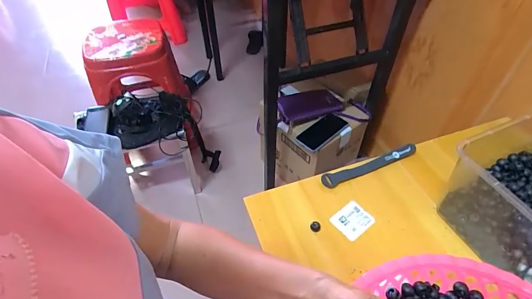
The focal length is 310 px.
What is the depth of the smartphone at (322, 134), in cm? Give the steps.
Edge pixels: (303, 144), (339, 117)
Physical size across the line of sight ≈ 13.6 cm
Size in the image = √((339 − 303)² + (144 − 117)²) = 45 px
Distance from the camera = focal length × physical size / size in the image = 310 × 13.6 / 45 = 93.7 cm
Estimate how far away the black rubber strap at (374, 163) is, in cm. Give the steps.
Edge pixels: (322, 182), (415, 150)
Physical size across the line of sight ≈ 18.2 cm
Size in the image = √((415 − 322)² + (182 − 150)²) = 98 px
Distance from the camera = focal length × physical size / size in the image = 310 × 18.2 / 98 = 57.6 cm
